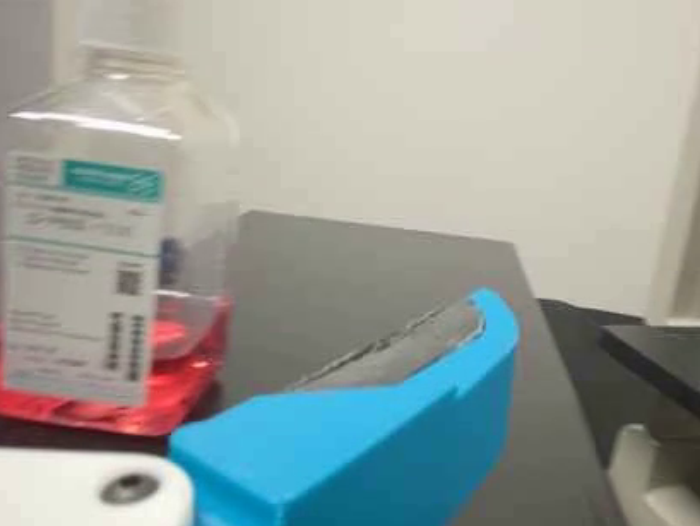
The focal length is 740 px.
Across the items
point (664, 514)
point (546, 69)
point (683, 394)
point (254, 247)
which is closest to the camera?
point (683, 394)

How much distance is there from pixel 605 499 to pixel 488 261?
33.7 cm

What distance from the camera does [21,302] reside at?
287 millimetres

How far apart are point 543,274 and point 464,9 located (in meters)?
0.39

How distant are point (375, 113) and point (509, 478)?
0.81 metres

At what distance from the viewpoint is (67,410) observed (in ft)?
0.98

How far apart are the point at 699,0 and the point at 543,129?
10.12 inches

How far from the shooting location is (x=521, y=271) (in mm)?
587

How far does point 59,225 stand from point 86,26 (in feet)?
0.24

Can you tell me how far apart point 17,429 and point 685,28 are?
3.074 ft

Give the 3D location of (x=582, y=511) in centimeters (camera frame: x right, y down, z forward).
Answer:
(8.5, 9.0, 27.3)

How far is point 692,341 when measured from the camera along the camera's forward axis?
0.39m

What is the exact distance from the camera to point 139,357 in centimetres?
28.6

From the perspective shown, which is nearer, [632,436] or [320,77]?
[632,436]

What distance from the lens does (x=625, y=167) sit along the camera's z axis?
1.01 m

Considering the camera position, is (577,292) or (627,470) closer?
(627,470)

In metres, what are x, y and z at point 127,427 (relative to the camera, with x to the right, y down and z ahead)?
(-0.084, 0.062, 0.297)

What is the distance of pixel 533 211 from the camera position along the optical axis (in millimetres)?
1044

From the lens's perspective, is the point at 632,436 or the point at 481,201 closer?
the point at 632,436

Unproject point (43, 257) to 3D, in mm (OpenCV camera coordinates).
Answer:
(-110, -2, 281)

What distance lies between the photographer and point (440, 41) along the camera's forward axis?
1002 mm

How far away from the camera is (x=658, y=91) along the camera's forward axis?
0.97 meters

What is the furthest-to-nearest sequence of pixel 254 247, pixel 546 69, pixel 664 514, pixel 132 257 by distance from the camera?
1. pixel 546 69
2. pixel 254 247
3. pixel 664 514
4. pixel 132 257
